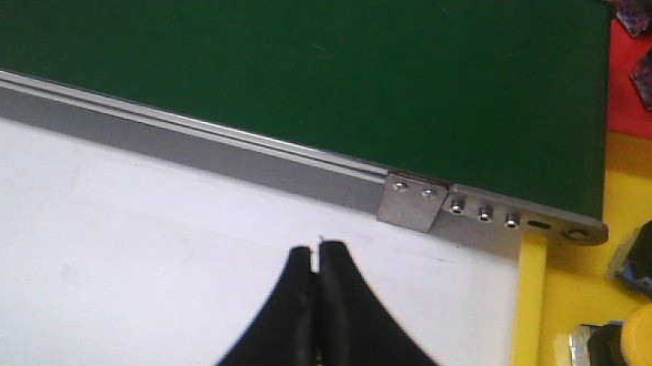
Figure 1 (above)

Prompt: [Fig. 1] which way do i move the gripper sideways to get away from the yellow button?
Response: left

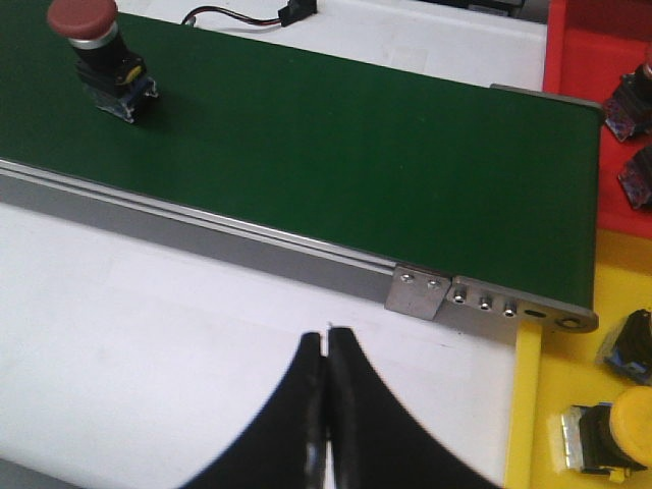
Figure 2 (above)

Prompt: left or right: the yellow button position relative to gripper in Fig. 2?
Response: right

